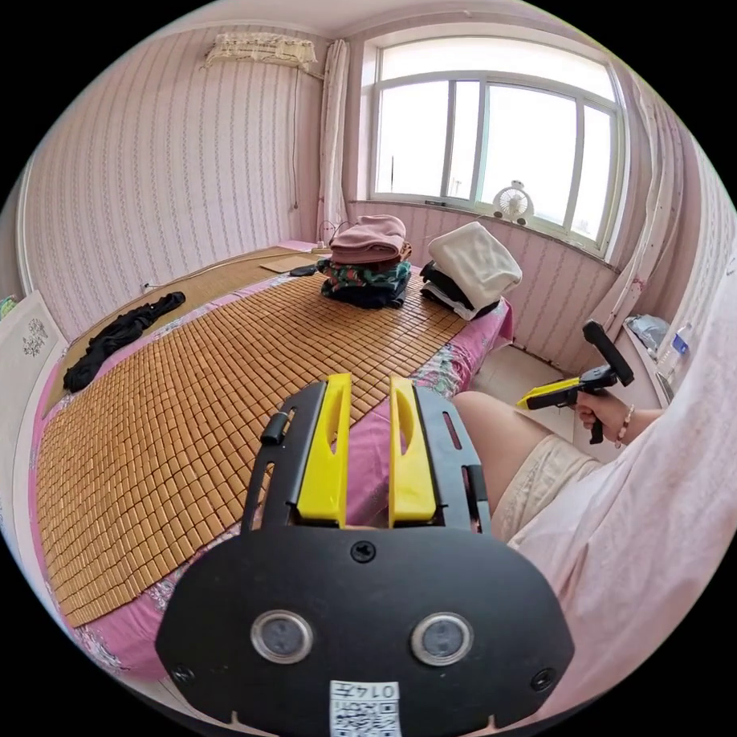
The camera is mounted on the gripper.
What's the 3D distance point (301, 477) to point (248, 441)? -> 37.5 cm
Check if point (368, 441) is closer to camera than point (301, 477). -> No
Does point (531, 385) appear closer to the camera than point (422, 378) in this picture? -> No
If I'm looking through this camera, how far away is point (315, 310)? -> 75.7 cm
